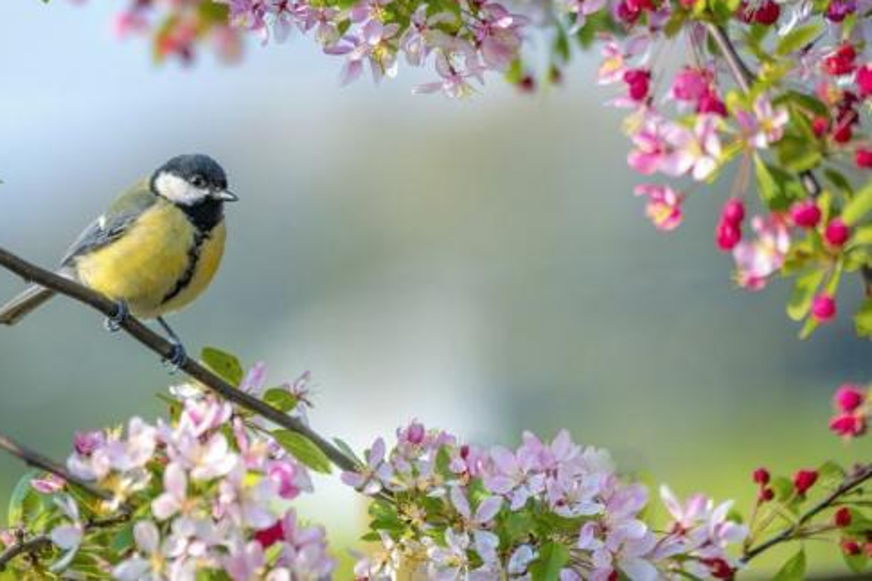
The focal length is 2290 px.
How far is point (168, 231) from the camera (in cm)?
123.5
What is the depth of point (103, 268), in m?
1.24
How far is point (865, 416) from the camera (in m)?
0.82
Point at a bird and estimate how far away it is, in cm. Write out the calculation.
Pixel: (148, 247)
Endpoints: (8, 324), (227, 187)
Span in the image = sqrt((227 - 8)**2 + (324 - 187)**2) = 258 px
True span ~ 14.1 cm
Distance = focal length * true span / span in the image = 2290 * 14.1 / 258 = 125.2 cm
